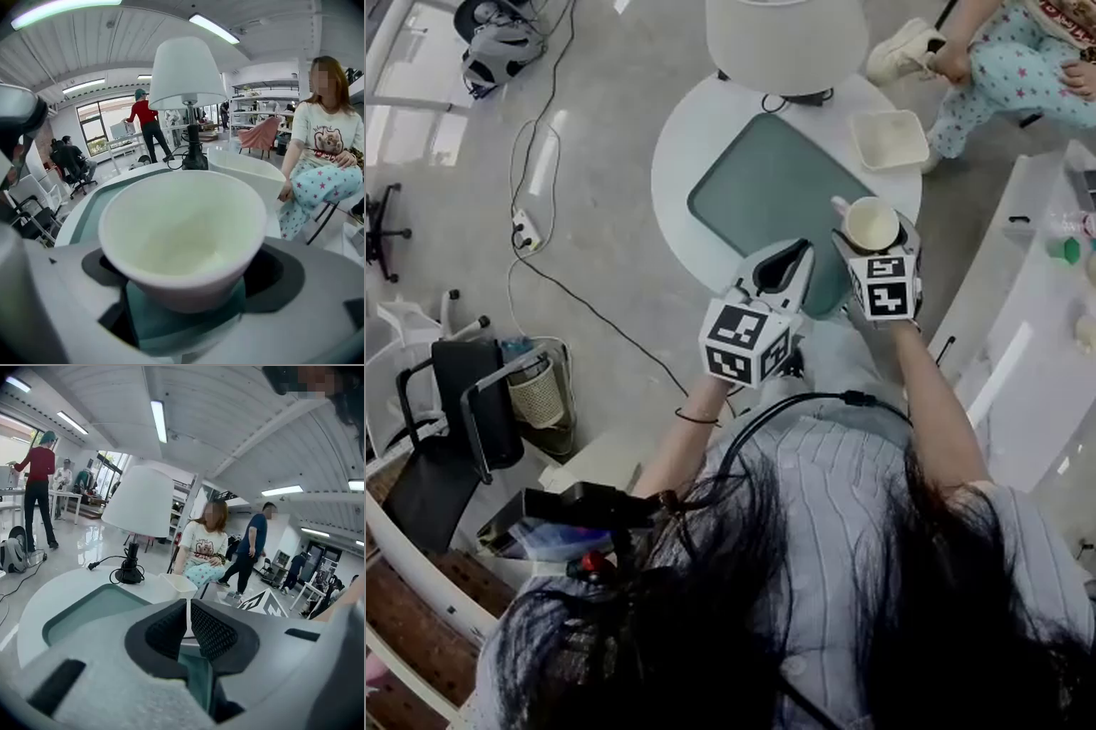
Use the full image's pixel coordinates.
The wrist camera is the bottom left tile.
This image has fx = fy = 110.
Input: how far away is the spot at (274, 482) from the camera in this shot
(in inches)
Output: 82.9 in.
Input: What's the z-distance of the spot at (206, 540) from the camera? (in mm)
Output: 910 mm.
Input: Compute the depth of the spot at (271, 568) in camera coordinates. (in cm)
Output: 337.9 cm.
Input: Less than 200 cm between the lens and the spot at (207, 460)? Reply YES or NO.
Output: NO.
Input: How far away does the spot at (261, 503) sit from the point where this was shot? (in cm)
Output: 351.6 cm.
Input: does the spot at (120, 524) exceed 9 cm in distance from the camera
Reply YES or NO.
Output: YES.
